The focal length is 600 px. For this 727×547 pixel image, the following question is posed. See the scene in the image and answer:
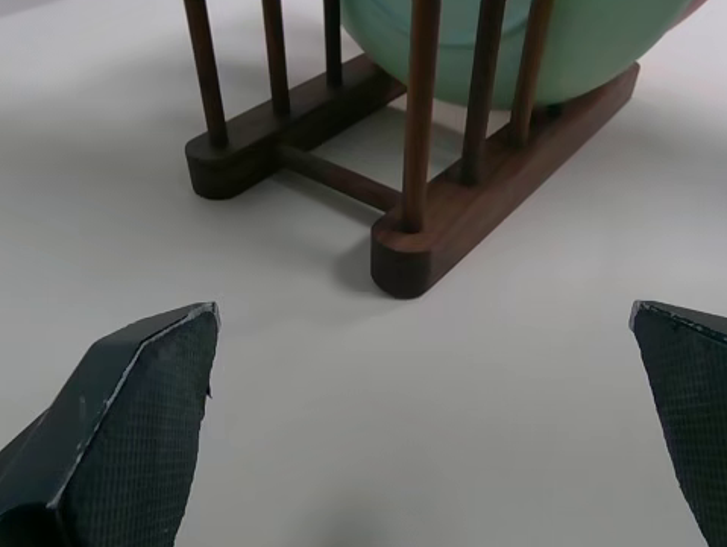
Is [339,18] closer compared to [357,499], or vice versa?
[357,499]

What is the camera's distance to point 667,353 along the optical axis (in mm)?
92

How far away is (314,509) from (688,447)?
0.075 metres

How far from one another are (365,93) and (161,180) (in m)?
0.097

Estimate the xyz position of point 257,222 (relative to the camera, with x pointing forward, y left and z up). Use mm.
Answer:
(212, 37, 18)

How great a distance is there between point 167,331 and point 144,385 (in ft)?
0.037

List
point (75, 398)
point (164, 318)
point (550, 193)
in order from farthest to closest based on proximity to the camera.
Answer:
point (550, 193), point (164, 318), point (75, 398)

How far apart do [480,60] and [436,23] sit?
1.30 inches

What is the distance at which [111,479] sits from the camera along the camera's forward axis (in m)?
0.064

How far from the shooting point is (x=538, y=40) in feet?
0.630

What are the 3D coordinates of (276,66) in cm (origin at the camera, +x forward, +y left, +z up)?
(22.9, 3.3, 8.0)

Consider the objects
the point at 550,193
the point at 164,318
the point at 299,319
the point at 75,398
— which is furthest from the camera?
the point at 550,193

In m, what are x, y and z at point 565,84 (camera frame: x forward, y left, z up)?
(0.219, -0.075, 0.070)

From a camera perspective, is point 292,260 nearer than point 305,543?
No

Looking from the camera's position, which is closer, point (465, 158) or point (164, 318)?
point (164, 318)

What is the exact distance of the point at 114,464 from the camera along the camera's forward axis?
6.4 cm

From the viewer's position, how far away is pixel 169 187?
0.748ft

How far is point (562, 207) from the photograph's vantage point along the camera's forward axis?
21.8cm

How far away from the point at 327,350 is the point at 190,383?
80 millimetres

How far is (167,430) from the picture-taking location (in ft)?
0.257

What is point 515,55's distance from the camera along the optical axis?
8.15 inches

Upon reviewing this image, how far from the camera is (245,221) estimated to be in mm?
212

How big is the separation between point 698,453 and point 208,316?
0.250ft
